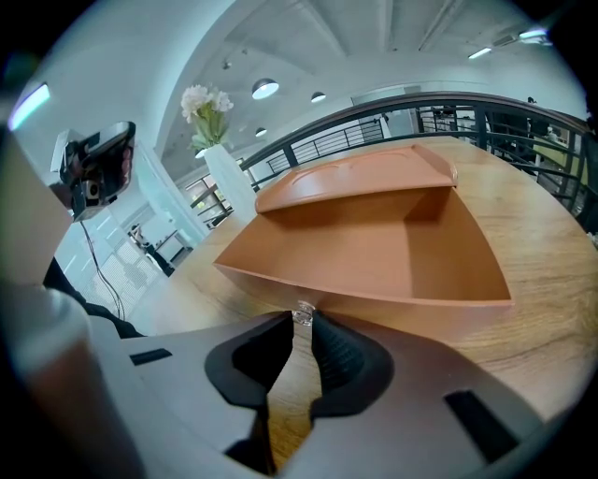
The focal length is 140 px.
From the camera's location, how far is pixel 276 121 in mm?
4358

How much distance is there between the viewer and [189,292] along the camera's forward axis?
27.6 cm

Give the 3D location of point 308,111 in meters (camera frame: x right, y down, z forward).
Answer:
(0.287, -4.726, 4.053)

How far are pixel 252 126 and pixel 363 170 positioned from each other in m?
6.27

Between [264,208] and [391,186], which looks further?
[264,208]

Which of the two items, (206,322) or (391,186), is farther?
(206,322)

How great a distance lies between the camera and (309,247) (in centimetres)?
20.4

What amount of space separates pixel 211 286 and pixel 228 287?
59 mm

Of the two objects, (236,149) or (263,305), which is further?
(236,149)

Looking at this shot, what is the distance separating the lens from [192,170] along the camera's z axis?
3653mm

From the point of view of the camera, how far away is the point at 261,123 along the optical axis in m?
4.37

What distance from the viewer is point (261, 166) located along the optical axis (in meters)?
5.42

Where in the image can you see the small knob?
(302, 315)

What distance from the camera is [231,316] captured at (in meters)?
0.18

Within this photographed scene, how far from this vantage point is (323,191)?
166mm

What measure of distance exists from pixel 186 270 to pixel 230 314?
0.32m

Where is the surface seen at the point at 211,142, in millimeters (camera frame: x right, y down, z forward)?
(-202, -225, 250)

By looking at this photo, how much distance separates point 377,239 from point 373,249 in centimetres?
1.5
